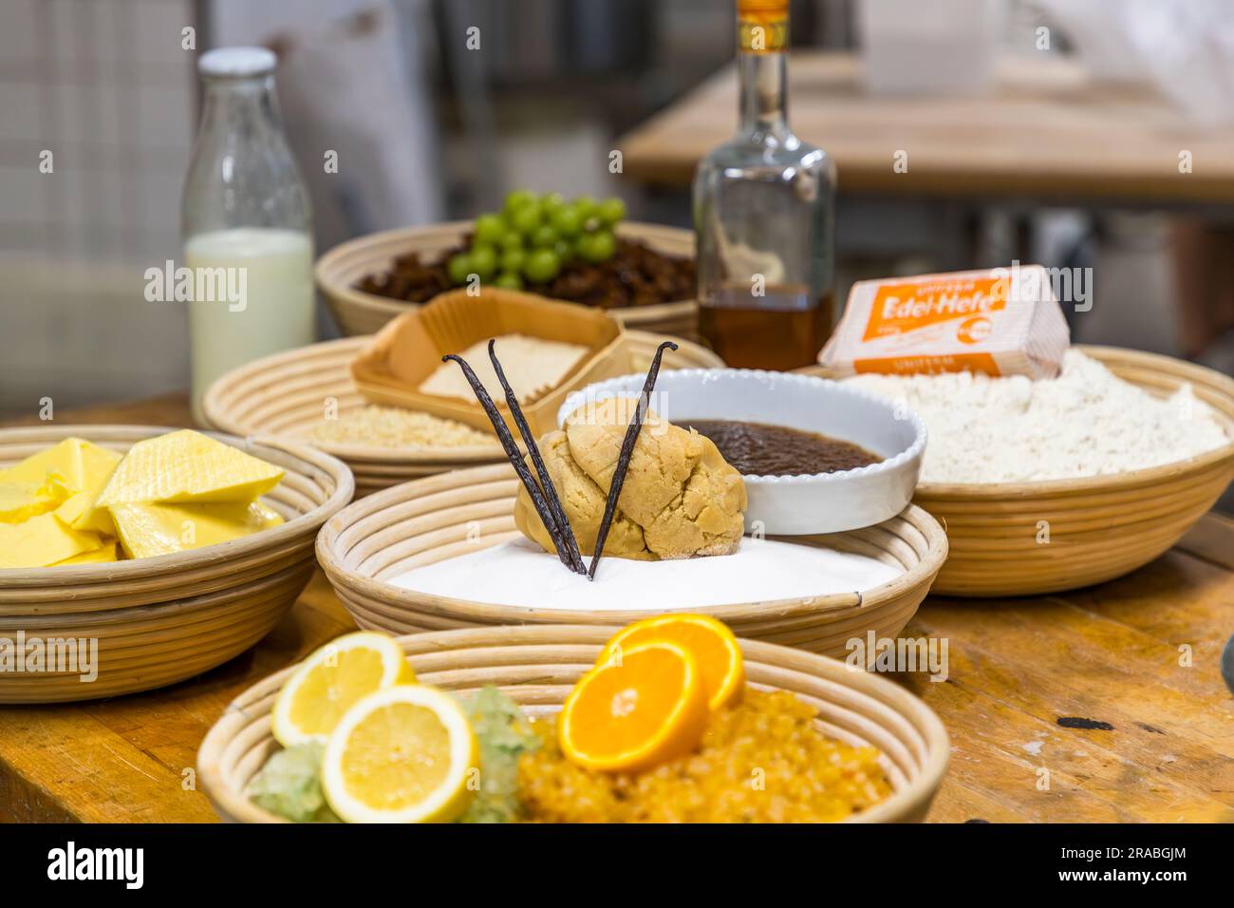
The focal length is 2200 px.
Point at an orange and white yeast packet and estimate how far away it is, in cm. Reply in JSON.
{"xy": [951, 327], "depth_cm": 100.2}
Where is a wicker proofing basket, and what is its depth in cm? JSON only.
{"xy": [555, 674], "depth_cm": 78.3}
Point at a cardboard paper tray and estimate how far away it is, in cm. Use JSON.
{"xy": [476, 325], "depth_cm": 110.8}
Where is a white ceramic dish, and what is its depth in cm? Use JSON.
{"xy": [801, 414], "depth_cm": 95.0}
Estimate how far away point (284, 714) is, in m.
0.739
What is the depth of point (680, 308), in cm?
112.0
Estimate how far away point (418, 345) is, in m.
1.084
